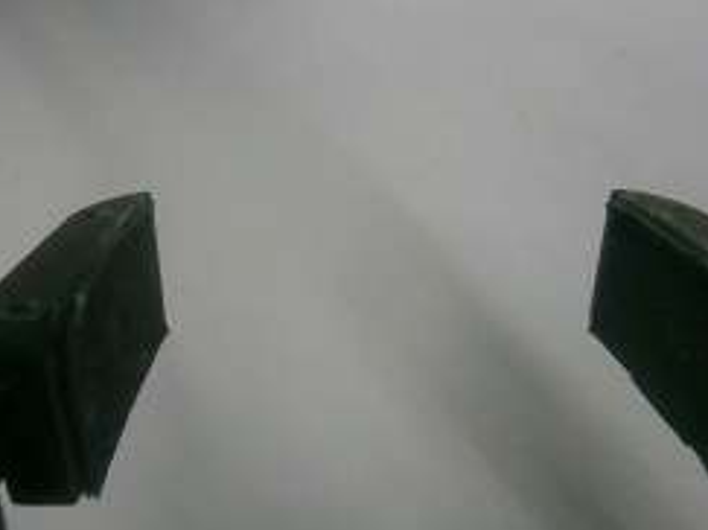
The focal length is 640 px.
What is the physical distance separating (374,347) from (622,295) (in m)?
0.068

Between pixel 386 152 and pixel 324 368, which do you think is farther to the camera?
pixel 386 152

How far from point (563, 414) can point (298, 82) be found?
0.122 meters

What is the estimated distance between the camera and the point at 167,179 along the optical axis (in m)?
0.188

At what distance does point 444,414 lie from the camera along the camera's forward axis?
0.138m

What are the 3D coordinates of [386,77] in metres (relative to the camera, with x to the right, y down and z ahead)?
(0.009, -0.055, 0.185)

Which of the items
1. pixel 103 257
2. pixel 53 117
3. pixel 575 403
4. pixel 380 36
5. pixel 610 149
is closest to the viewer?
pixel 103 257

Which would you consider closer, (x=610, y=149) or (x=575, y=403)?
(x=575, y=403)

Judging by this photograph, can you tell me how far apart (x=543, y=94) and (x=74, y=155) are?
14.6cm

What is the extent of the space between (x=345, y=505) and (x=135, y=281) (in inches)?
2.81

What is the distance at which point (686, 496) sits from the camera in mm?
121

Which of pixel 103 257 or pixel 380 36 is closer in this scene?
pixel 103 257

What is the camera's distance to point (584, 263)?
146 mm

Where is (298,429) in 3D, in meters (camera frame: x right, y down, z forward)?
(-0.013, 0.037, 0.144)

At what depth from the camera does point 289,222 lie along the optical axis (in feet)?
0.560

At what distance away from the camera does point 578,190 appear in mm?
154

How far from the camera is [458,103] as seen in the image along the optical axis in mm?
175

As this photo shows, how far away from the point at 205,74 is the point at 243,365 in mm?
103

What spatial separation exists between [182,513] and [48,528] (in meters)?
0.035

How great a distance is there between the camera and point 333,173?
0.572 ft

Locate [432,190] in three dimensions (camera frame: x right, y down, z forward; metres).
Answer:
(0.020, -0.019, 0.164)

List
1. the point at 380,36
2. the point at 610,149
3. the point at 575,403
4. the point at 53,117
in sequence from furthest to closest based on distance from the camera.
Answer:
the point at 53,117
the point at 380,36
the point at 610,149
the point at 575,403

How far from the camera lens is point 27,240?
0.628 feet
